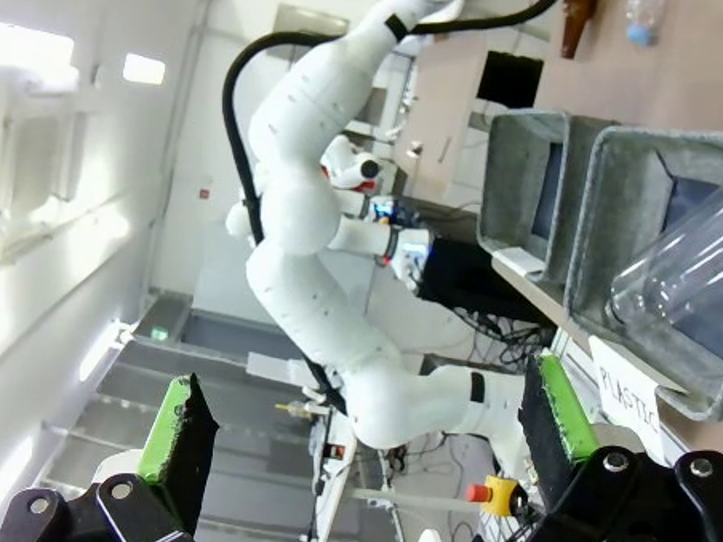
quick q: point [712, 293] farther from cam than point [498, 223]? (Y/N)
N.
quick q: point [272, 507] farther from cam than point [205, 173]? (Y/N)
N.
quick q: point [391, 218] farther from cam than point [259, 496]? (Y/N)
N.
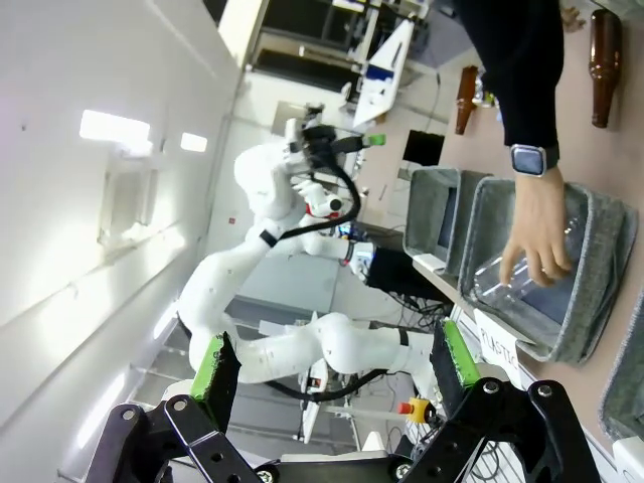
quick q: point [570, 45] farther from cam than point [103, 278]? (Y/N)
N.
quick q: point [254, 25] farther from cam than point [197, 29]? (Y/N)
Y.
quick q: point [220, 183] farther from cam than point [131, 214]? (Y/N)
Y.
